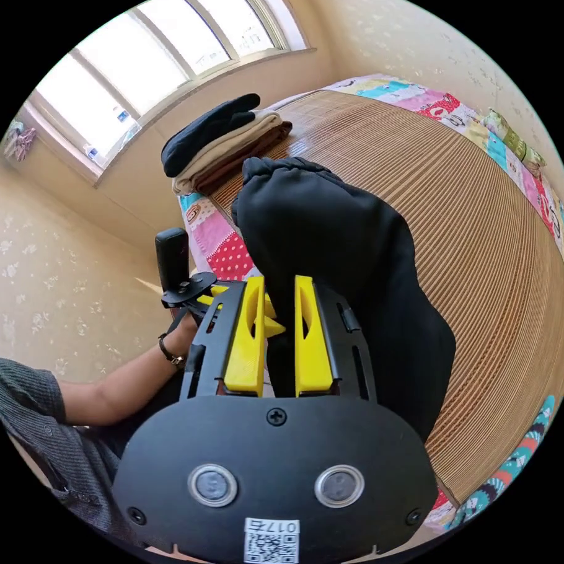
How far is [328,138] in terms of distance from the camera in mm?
409

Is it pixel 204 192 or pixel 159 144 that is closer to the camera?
pixel 204 192

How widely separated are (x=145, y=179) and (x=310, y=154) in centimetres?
126.7

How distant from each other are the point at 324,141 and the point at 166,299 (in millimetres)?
563

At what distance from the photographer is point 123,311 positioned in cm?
78.0

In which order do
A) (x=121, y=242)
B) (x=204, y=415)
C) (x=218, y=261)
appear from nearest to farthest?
(x=204, y=415) < (x=218, y=261) < (x=121, y=242)

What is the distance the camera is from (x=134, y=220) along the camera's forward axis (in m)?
1.083

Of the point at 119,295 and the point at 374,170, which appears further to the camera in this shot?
the point at 119,295

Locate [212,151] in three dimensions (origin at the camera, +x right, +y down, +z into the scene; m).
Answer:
(-0.189, -0.361, 0.380)

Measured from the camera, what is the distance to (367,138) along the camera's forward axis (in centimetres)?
36.7

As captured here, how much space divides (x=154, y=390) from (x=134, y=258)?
145.4 centimetres

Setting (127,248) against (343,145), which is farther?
(127,248)

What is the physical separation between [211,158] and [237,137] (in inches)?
3.82

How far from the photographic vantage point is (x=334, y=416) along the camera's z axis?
4.5 cm

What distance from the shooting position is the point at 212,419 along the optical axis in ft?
0.139

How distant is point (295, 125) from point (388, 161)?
39.6 centimetres

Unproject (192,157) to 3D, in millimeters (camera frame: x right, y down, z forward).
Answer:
(-245, -345, 372)

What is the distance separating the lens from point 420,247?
0.241 m

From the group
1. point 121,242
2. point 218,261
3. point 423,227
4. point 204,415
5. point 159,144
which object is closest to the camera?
point 204,415

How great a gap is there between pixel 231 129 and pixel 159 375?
625 mm

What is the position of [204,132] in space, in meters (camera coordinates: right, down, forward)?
(-0.214, -0.420, 0.353)

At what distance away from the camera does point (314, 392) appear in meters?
0.060

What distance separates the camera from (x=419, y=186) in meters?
0.274
